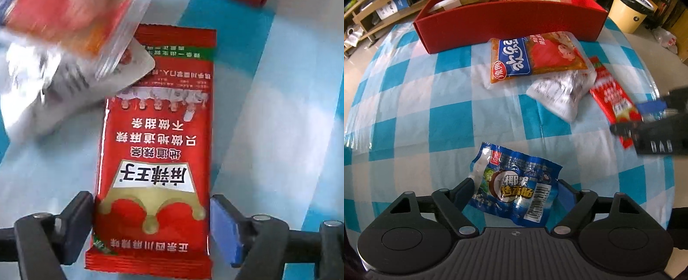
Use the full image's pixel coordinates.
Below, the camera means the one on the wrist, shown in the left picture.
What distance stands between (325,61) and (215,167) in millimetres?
103

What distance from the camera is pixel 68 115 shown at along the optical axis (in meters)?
0.172

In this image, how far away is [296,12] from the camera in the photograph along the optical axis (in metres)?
0.204

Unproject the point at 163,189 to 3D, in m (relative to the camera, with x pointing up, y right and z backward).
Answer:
(-0.021, -0.003, -0.142)

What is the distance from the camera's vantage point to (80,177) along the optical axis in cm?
16.7

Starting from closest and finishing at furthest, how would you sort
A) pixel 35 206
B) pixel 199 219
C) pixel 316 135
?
pixel 199 219 < pixel 35 206 < pixel 316 135

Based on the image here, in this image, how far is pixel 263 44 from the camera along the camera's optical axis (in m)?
0.195

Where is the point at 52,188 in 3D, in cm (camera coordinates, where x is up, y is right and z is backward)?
(-2.6, -6.3, -16.5)

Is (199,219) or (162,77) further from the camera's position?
(162,77)

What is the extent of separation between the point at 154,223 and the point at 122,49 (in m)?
0.085

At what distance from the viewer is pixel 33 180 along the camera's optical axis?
165 mm

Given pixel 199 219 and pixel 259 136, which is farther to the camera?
pixel 259 136

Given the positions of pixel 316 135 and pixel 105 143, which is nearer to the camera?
pixel 105 143

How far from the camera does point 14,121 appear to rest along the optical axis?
164mm

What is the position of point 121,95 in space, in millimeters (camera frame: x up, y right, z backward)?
(23, -26, -167)

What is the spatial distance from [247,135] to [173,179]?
0.058 meters

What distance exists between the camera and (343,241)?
0.081 meters

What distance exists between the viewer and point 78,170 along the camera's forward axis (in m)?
0.168

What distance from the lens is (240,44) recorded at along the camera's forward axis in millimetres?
194

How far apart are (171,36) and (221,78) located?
0.037 metres

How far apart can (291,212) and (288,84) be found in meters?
0.075

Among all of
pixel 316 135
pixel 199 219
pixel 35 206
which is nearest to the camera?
pixel 199 219

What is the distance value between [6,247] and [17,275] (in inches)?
3.02
